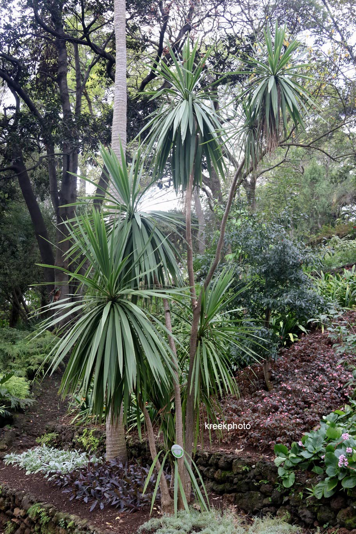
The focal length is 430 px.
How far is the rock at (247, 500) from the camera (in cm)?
375.6
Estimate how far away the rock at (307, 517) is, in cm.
335.2
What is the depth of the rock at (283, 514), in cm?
348.8
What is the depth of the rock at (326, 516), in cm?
325.6
